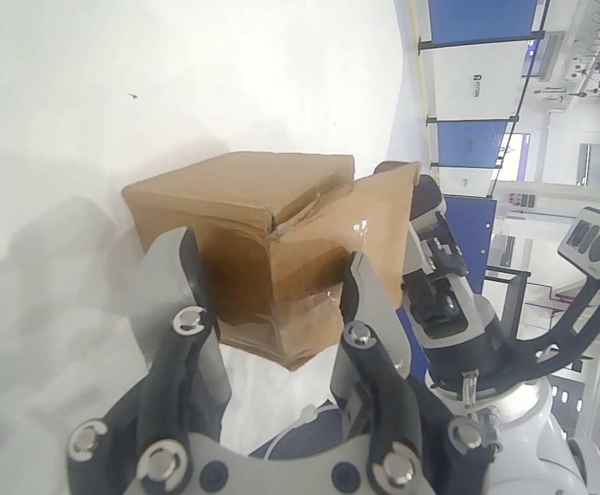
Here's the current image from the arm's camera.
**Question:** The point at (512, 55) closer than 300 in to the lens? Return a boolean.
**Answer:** True

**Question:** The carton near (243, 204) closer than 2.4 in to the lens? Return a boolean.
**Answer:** False

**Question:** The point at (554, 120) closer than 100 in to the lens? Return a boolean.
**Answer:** False

